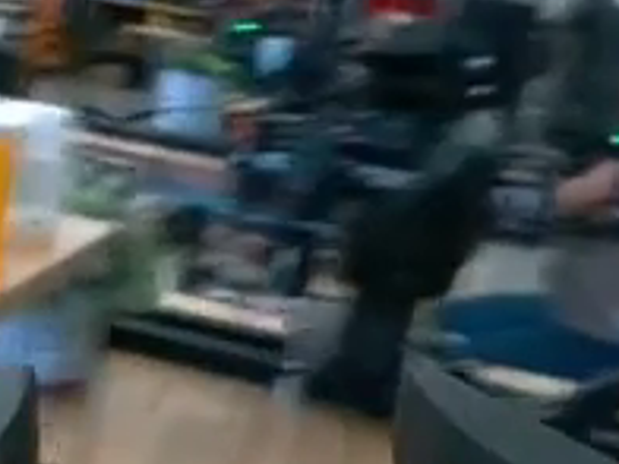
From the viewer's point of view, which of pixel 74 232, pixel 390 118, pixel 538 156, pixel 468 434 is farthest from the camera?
pixel 390 118

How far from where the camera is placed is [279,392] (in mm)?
743

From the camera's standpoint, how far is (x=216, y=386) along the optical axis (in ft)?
2.398

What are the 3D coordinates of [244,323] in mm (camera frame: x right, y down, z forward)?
(-54, 75, 835)

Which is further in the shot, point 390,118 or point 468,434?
point 390,118

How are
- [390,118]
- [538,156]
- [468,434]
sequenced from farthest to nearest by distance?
[390,118] > [538,156] > [468,434]

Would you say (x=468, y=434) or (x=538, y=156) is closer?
(x=468, y=434)

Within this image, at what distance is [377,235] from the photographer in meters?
0.710

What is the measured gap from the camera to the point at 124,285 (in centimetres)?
65.8

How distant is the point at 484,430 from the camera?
9.2 centimetres

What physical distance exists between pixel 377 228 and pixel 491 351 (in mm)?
143

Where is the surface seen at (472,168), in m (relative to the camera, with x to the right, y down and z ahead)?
(0.098, -0.039, 0.659)

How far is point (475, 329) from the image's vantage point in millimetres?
776

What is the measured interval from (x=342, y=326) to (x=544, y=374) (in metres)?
0.150

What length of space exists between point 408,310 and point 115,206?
0.224 m

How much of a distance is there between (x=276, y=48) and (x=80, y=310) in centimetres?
104.9

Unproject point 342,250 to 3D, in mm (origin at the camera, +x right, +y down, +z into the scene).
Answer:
(21, 14, 738)

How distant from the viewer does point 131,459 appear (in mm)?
590

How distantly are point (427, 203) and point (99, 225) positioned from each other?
0.247 metres

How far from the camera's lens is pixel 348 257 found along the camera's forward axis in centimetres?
73.3

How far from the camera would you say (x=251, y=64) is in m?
1.848

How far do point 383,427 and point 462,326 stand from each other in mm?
98
